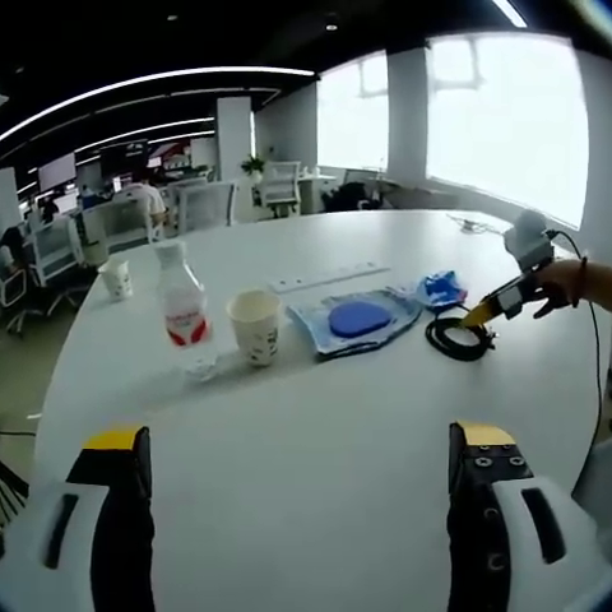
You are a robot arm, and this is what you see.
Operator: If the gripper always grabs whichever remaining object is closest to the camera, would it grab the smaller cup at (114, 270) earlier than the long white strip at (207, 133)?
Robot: yes
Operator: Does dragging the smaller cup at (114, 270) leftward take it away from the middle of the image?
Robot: yes
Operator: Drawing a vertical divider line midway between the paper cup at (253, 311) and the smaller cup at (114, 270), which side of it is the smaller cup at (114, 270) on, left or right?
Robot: left
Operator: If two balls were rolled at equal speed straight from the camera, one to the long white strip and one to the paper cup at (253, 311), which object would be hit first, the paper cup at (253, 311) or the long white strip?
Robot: the paper cup
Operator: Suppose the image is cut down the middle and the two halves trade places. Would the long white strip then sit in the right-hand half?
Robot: yes
